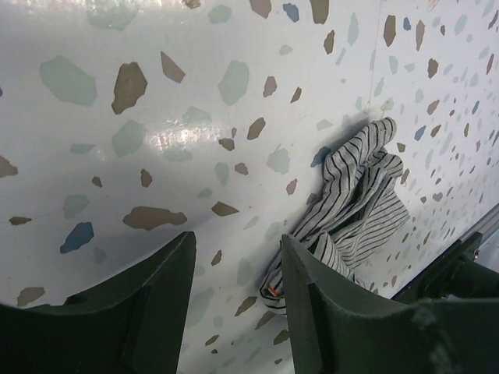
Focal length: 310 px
### Please report the left/right offset of the grey striped underwear at (359, 212) from the gripper.
(A) 8 centimetres left
(B) 8 centimetres right
B

### Give the along-axis distance from the fingertip plane to the grey striped underwear at (359, 212).
(A) 3 centimetres
(B) 5 centimetres
(C) 8 centimetres
(D) 2 centimetres
B

